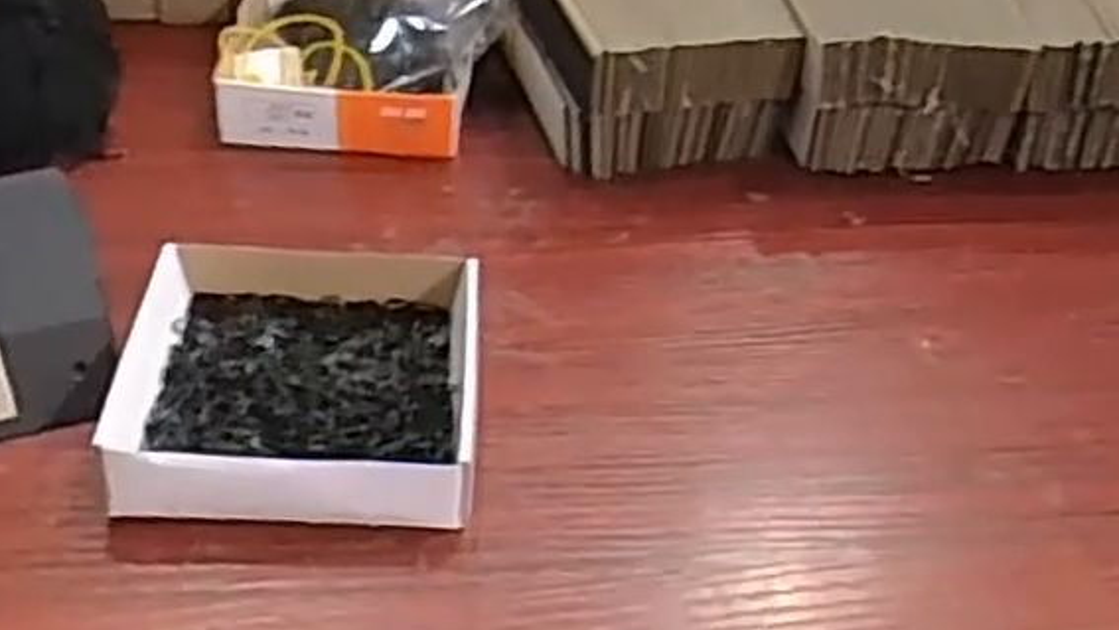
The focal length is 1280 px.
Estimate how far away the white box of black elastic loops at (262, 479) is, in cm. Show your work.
Edge pixels: (104, 402), (478, 402)
Real size: about 11.9 cm
Apparent size = 478 - 104 = 374 px
Depth = focal length * real size / apparent size = 1280 * 11.9 / 374 = 40.7 cm
